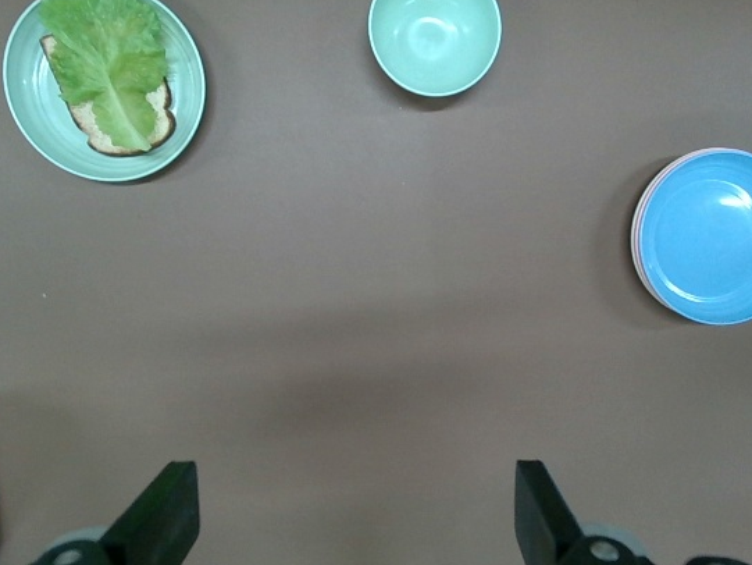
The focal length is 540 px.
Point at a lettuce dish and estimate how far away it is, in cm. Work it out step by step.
Position in the image: (104, 81)
Opposite edges: (5, 90), (203, 72)
Span in pixels = √((203 - 5)² + (90 - 72)²) = 199 px
True span ≈ 20.2 cm
Depth = focal length × true span / span in pixels = 540 × 20.2 / 199 = 54.8 cm
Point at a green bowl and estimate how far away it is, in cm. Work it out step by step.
Position in the image: (432, 27)
Opposite edges: (367, 27), (501, 27)
Span in pixels = 501 - 367 = 134 px
True span ≈ 13.6 cm
Depth = focal length × true span / span in pixels = 540 × 13.6 / 134 = 54.8 cm
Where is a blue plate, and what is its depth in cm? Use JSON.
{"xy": [720, 237], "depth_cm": 63.3}
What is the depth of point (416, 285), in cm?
62.3
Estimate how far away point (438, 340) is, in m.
0.633
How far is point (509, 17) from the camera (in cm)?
59.1
